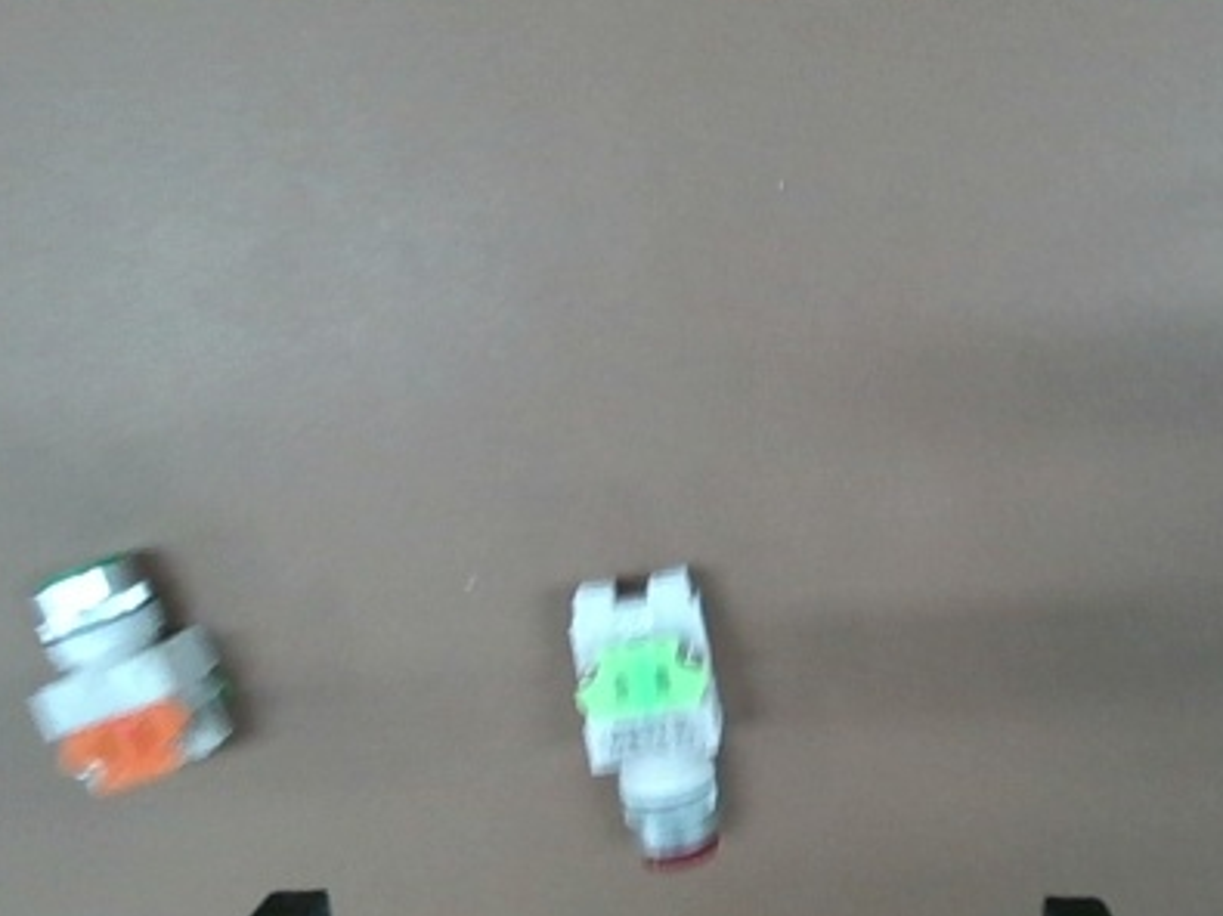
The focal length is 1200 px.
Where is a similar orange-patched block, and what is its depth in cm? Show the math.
Pixel: (125, 685)
Edge pixels: (74, 571), (165, 774)
Size in the image = √((165 - 74)² + (774 - 571)²) = 222 px
Physical size ≈ 6.2 cm
Depth = focal length · physical size / size in the image = 1200 · 6.2 / 222 = 33.5 cm
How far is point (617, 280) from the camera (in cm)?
34.6
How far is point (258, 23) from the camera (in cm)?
33.2
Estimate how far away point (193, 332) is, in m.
0.344
